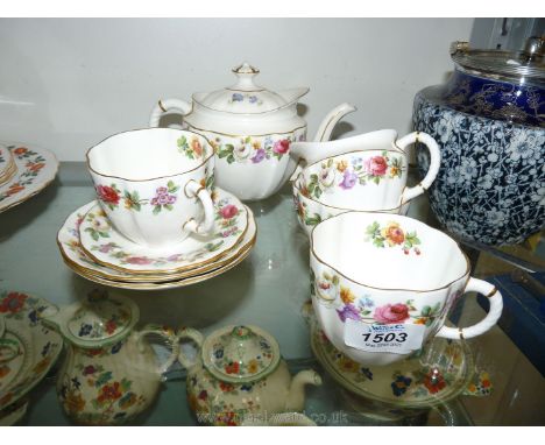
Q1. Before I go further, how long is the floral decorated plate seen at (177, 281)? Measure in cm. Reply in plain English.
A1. Taking its longest dimension, the floral decorated plate seen at (177, 281) measures about 14.8cm.

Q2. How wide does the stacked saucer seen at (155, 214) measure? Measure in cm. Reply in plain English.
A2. The stacked saucer seen at (155, 214) is roughly 13.4cm across.

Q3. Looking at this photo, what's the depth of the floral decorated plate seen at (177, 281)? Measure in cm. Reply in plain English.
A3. Measured from the camera, the floral decorated plate seen at (177, 281) is 54.3cm away.

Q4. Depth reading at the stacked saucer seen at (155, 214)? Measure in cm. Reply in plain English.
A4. The scene depth at the stacked saucer seen at (155, 214) is 57.0cm.

